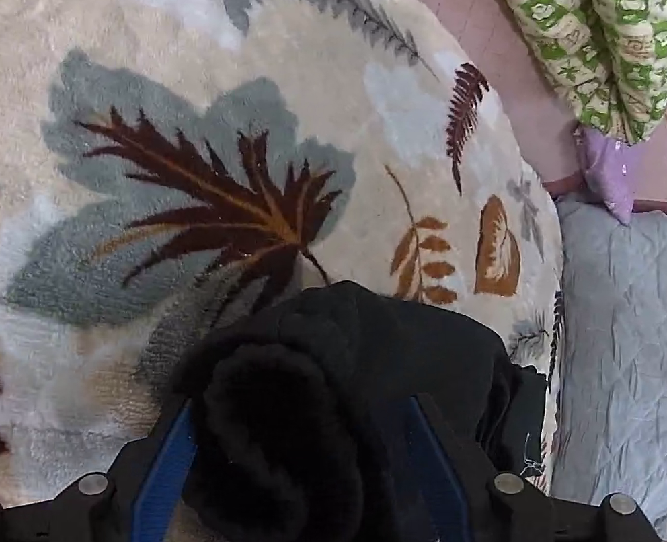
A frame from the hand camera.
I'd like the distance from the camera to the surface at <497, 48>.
~16.5 inches
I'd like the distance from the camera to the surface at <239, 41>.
~6.7 inches
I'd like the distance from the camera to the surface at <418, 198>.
~11.0 inches
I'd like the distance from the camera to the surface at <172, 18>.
~5.5 inches
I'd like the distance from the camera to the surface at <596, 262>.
~24.9 inches
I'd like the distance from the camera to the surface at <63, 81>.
~4.1 inches
